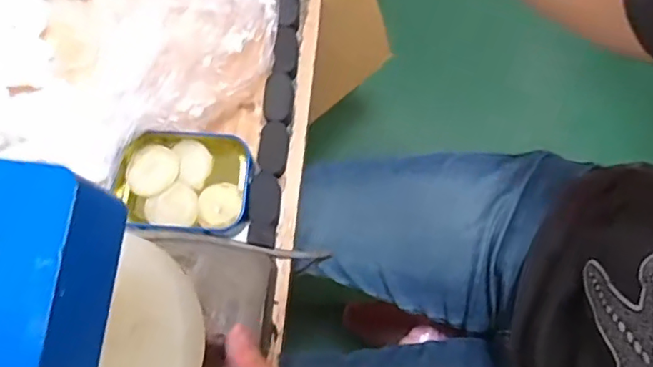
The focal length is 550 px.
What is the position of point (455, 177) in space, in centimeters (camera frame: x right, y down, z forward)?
(12.6, -0.6, 54.0)

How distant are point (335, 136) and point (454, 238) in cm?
68.7

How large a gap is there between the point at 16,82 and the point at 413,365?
1.397 feet

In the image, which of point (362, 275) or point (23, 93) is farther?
point (362, 275)

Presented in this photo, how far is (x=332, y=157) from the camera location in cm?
118.8

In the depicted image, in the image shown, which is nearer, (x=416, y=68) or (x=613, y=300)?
(x=613, y=300)

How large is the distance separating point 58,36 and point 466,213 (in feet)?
1.255

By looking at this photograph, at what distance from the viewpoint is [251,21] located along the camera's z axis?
0.416 m

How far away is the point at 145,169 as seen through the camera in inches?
15.68

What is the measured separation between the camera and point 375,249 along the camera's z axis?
1.773 ft

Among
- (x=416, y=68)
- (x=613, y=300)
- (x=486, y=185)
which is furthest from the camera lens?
(x=416, y=68)

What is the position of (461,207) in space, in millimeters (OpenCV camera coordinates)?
(129, 22, 523)

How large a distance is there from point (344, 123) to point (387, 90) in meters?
0.128

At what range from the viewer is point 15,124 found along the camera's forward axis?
1.338 feet

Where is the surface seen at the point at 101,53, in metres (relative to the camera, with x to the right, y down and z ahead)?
(-0.175, -0.101, 0.431)

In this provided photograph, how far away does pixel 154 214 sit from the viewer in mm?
390

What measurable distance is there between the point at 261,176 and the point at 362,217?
0.174 m

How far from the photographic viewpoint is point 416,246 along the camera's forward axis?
0.529 m

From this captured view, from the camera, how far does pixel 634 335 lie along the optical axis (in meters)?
0.333

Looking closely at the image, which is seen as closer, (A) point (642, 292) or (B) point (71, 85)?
(A) point (642, 292)

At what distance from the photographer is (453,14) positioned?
45.94 inches

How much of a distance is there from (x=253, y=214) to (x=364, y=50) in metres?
0.581

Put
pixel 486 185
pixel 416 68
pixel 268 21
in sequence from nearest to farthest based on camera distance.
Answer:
pixel 268 21 → pixel 486 185 → pixel 416 68
